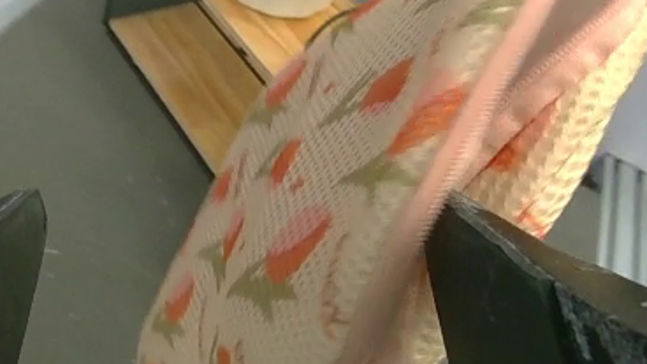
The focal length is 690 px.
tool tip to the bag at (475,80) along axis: 13 millimetres
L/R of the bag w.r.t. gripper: right
